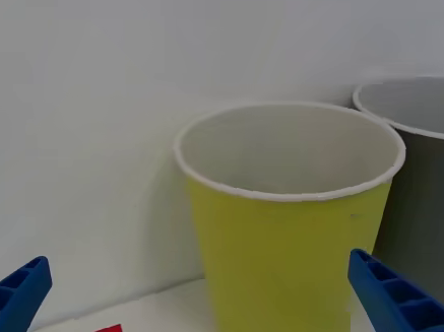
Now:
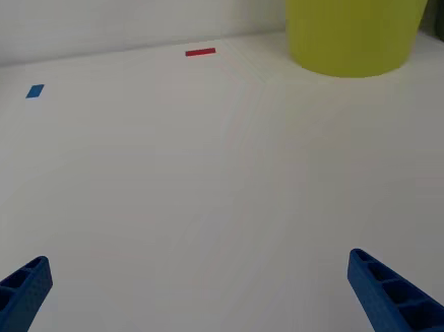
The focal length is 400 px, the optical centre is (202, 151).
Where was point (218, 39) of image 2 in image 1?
[125, 303]
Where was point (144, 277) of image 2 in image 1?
out of view
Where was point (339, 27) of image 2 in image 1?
[283, 331]
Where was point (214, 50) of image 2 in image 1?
[120, 330]
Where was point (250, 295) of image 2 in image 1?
out of view
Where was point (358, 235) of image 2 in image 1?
out of view
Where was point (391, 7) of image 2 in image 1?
[338, 307]
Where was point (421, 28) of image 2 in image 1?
hidden
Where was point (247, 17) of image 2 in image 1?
[156, 274]
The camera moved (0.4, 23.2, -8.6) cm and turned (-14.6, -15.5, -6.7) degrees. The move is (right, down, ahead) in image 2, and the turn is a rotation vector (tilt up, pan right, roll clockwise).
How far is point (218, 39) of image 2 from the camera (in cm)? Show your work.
Match in image 1: (125, 303)
Lens distortion: small
Without the rotation = (125, 303) rotated by (14.6, 15.5, 6.7) degrees = (226, 189)
Parallax in y = 189 - 39 = 150 px
Pixels from centre = 189 - 151 = 38 px
Depth = (focal length * move down - pixels from centre * move ahead) / parallax = (400 * 23.2 - 38 * (-8.6)) / 150 = (9280 - (-326.8)) / 150 = 9606.8 / 150 = 64.0 cm
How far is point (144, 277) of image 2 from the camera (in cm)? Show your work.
Match in image 1: out of view, so can't triangulate
Depth: about 29.3 cm
